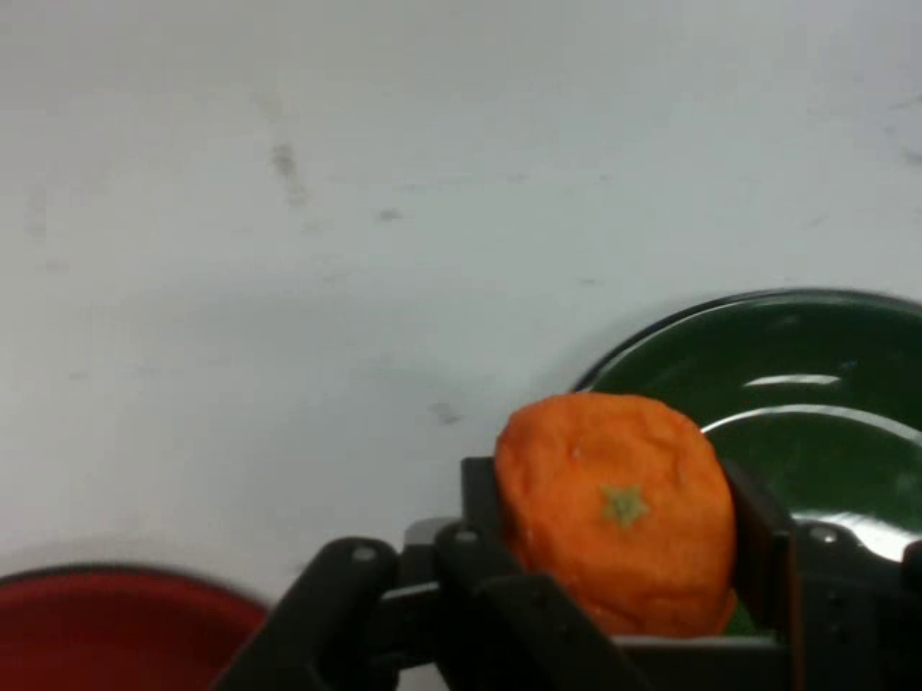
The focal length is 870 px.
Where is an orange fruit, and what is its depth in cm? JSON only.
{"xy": [620, 504], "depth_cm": 15.2}
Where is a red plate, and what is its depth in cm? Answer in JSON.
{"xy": [94, 629], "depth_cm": 28.7}
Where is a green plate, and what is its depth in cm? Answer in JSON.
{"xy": [798, 380], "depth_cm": 32.7}
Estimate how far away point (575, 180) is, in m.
0.39
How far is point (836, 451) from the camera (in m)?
0.32
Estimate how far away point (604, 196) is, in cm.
38.1
